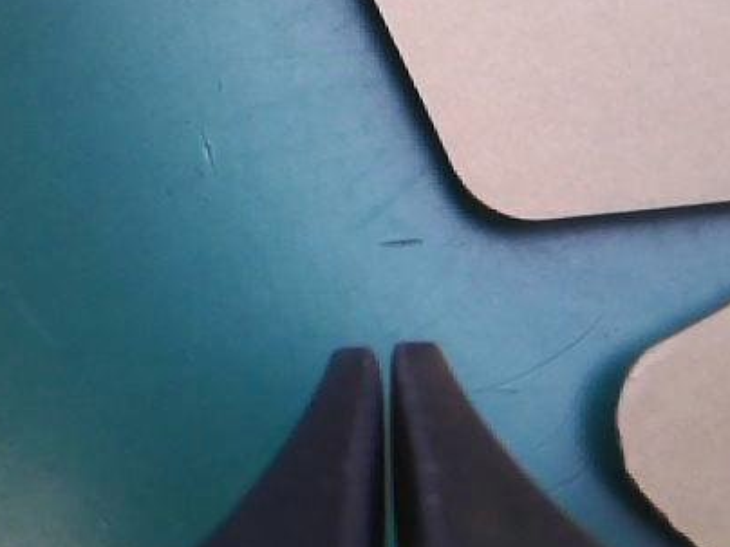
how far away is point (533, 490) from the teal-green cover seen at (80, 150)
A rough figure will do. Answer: 6 inches.
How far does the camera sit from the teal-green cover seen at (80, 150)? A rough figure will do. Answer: 8 inches.
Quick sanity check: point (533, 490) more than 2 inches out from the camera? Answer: Yes.
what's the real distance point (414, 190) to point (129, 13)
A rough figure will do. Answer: 3 inches.
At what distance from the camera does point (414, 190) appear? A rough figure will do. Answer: 8 inches.
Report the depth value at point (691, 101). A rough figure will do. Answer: 8 inches.
